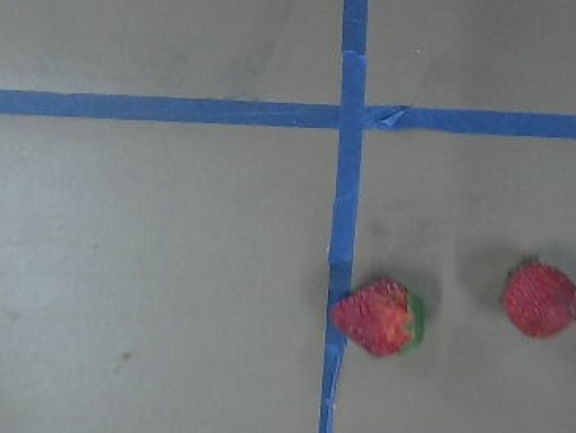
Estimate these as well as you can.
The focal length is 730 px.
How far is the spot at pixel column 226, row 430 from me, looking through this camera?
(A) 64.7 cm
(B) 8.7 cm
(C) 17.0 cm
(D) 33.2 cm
(D)
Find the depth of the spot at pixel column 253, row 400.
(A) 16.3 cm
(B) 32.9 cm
(B)
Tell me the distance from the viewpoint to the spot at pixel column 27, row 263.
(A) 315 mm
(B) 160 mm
(A)
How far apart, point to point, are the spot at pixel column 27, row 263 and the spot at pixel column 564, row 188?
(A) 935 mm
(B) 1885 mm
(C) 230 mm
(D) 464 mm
(C)
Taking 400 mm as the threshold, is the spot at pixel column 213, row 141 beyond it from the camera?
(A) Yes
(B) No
(B)
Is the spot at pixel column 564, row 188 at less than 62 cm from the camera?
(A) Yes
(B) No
(A)
